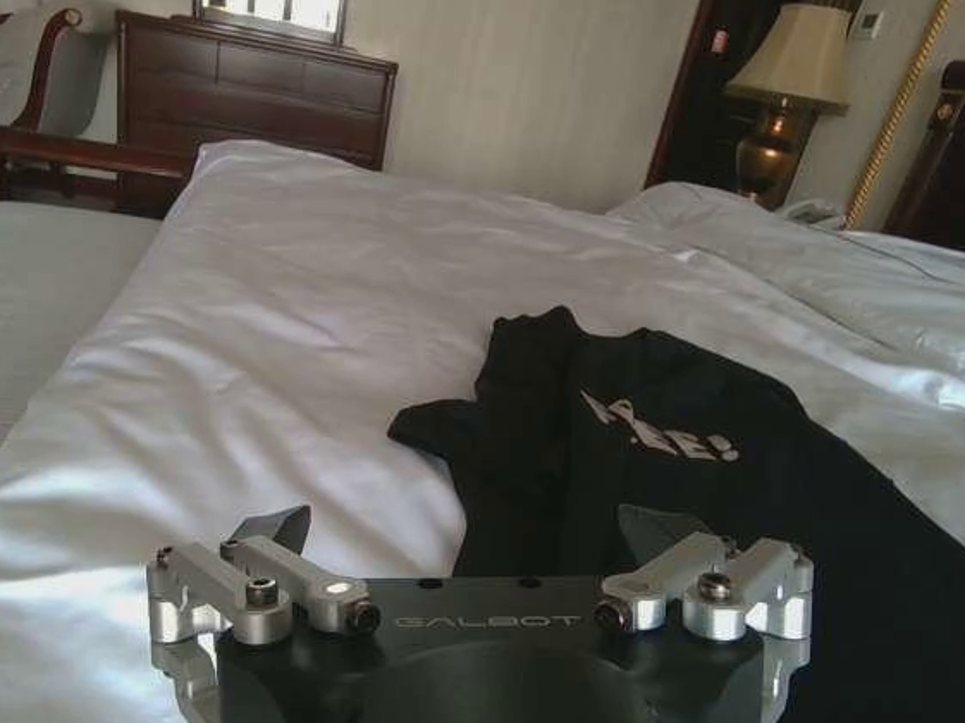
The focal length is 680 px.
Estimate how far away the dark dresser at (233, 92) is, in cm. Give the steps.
Actual size ≈ 114.8 cm
Edges: (119, 76), (390, 115)
Apparent size = sqrt((390 - 119)^2 + (115 - 76)^2) = 274 px
Depth = focal length * actual size / apparent size = 680 * 114.8 / 274 = 284.9 cm
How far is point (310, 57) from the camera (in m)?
2.913
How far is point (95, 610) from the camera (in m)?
0.316
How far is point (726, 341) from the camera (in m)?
0.904
